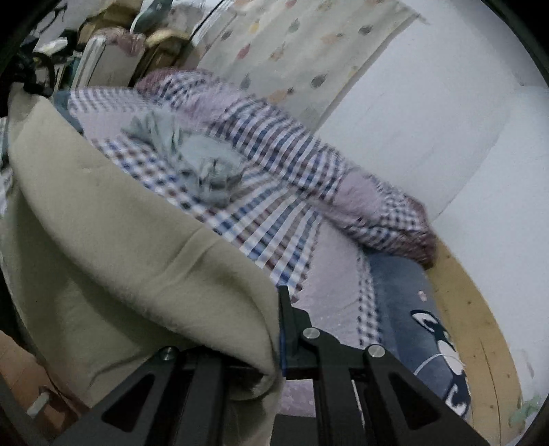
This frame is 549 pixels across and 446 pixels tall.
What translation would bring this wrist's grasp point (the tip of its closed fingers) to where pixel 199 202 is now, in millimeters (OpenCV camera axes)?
(-178, -123, 368)

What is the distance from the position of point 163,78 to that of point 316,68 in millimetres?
932

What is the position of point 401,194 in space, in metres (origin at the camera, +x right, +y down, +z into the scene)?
(0.739, -0.245, 1.012)

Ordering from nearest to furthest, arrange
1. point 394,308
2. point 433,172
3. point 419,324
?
point 419,324
point 394,308
point 433,172

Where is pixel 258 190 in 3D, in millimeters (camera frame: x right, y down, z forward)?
(-43, -164, 725)

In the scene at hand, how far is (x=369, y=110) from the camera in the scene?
1.052 metres

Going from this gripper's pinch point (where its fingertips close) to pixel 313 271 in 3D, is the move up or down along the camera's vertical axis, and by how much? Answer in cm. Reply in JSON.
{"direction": "down", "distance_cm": 6.2}

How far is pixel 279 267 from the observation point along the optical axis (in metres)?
0.536

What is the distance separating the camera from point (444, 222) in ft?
3.549

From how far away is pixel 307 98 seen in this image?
1.130m

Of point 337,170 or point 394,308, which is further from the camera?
point 337,170

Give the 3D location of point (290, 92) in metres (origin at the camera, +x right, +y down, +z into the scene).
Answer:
(0.126, -0.948, 1.140)

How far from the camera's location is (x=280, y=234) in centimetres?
63.2

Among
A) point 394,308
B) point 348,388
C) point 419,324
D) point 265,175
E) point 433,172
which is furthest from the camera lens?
point 433,172

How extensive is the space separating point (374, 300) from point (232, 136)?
3.042 ft

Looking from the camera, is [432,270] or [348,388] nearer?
[348,388]

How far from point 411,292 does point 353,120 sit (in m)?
1.050

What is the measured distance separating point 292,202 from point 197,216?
0.458m

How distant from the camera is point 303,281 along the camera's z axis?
1.812 ft

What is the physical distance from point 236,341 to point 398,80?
5.159 ft

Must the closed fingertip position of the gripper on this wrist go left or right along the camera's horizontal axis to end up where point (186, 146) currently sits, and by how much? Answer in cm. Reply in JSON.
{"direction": "left", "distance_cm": 26.1}

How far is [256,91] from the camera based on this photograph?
1186 mm

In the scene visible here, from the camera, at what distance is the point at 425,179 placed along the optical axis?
1116 millimetres

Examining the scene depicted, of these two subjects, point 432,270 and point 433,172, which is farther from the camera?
point 433,172

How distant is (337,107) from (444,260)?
3.650ft

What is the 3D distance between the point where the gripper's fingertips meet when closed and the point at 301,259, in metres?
0.491

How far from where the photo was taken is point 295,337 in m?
0.076
